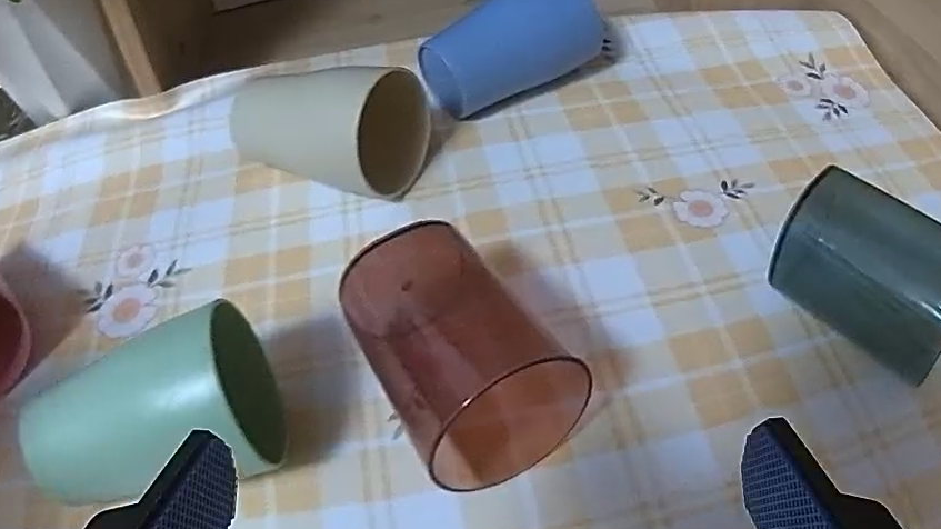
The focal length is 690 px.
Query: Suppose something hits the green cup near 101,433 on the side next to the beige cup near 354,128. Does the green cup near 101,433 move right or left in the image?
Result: left
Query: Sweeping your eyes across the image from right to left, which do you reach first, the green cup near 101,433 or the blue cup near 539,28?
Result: the blue cup
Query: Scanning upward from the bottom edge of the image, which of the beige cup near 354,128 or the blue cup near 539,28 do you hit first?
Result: the beige cup
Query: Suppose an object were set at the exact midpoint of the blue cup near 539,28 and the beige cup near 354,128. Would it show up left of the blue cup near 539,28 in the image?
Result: yes
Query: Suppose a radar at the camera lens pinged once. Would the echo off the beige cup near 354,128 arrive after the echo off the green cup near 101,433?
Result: yes
